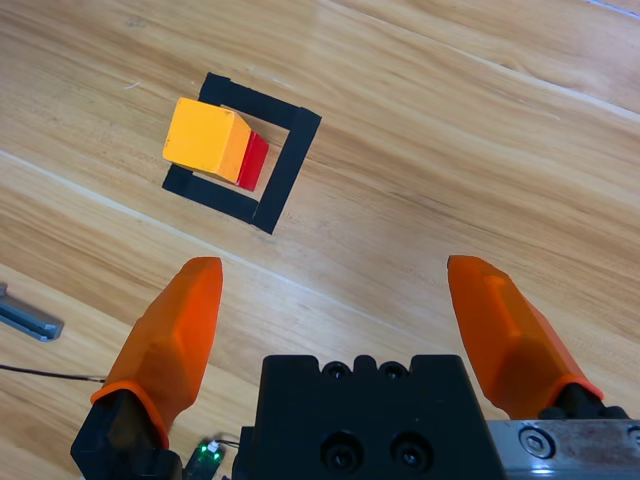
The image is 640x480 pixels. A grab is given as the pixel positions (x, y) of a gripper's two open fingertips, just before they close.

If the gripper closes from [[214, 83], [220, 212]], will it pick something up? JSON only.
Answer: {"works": true}

